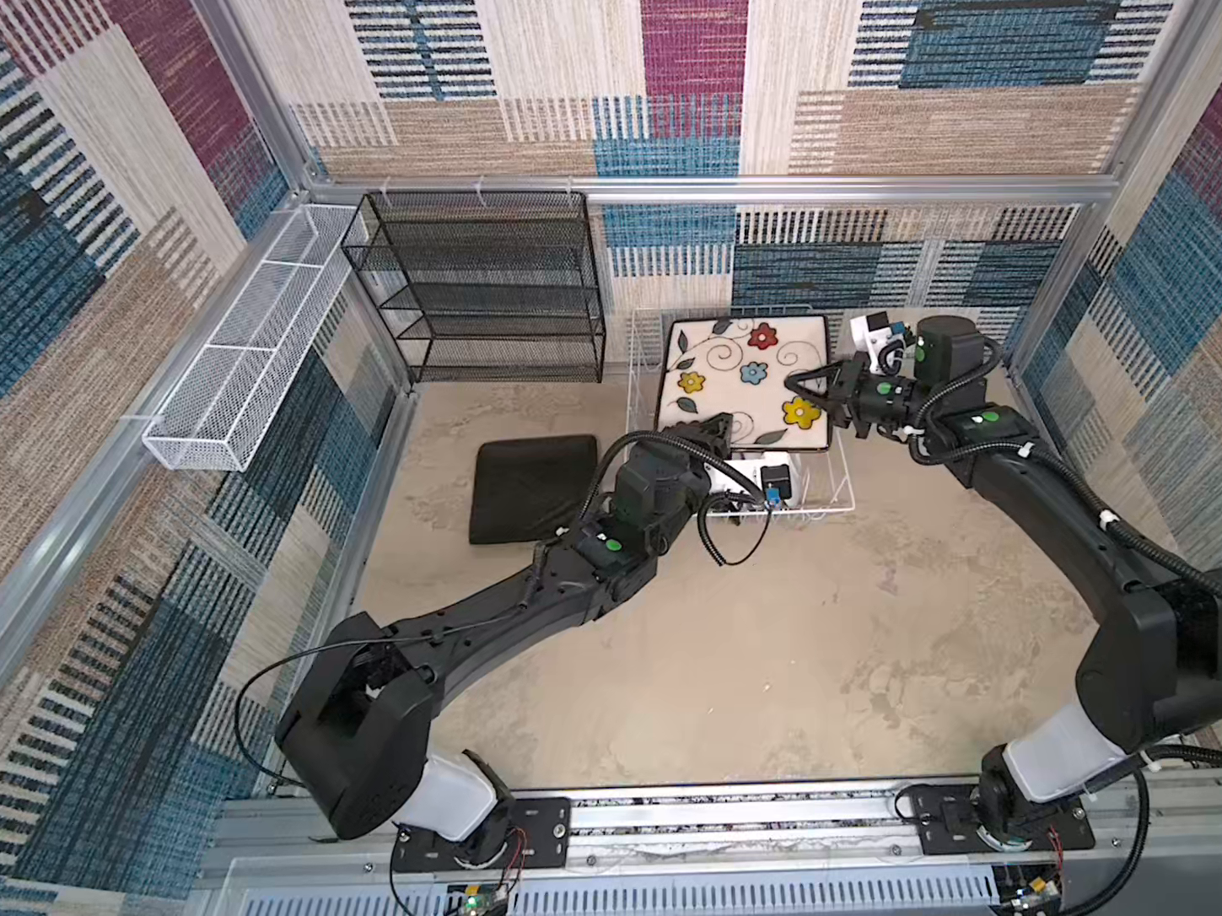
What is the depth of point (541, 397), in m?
1.191
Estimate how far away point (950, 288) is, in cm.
114.7
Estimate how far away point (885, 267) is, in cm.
111.2
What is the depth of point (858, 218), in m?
1.035
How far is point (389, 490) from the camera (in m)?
1.069
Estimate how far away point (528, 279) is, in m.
1.113
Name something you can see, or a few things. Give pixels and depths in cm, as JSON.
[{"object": "black mesh shelf rack", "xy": [481, 286], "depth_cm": 111.7}]
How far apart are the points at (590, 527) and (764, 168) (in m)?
0.631
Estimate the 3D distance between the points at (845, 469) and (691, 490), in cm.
34.9
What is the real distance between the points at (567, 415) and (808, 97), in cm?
64.4
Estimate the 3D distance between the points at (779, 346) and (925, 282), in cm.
46.3
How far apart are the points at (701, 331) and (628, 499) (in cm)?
34.0
